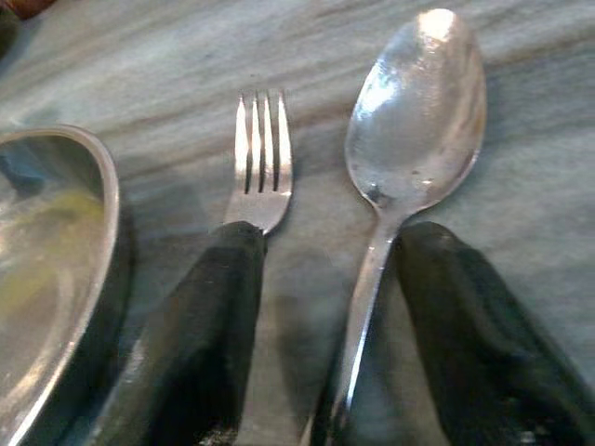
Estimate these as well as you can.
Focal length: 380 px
What's nearer the camera in this picture, pixel (298, 48) or pixel (569, 229)? pixel (569, 229)
Measured from the camera, is pixel (424, 193) farther than pixel (285, 116)? nope
Depth reading at pixel (108, 218)? about 11.1 cm
Seen from the camera, which is farther off, pixel (58, 321) or pixel (434, 266)? pixel (58, 321)
